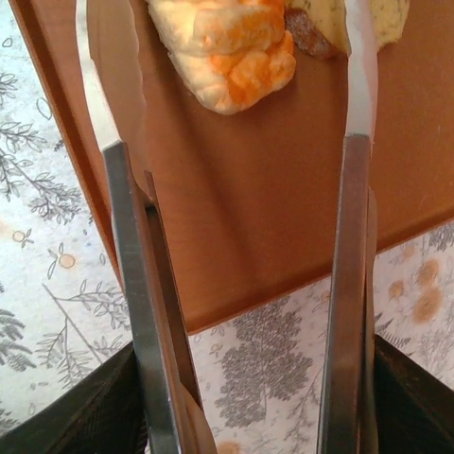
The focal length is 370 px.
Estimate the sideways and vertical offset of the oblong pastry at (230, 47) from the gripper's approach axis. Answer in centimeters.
Left 1.0 cm and up 7.1 cm
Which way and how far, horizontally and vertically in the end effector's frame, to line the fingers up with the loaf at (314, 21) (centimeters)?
Right 3.3 cm and up 8.3 cm
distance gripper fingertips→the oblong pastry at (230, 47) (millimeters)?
About 126 mm
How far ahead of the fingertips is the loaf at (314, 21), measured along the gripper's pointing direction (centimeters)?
About 15.0 cm
